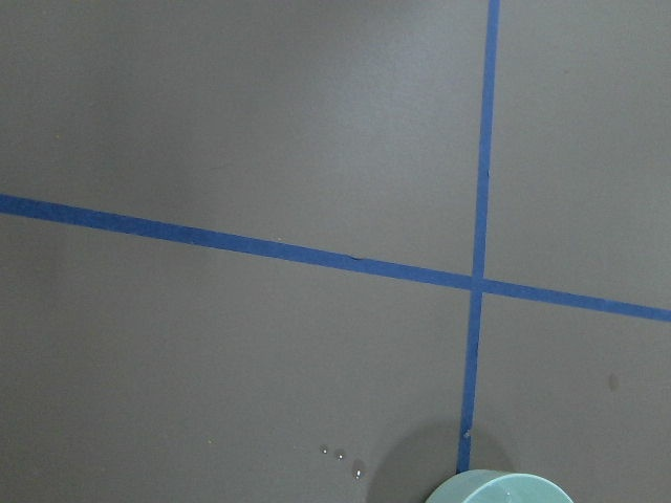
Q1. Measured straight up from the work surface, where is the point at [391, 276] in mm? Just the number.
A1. 0

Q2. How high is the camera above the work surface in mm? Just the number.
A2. 304

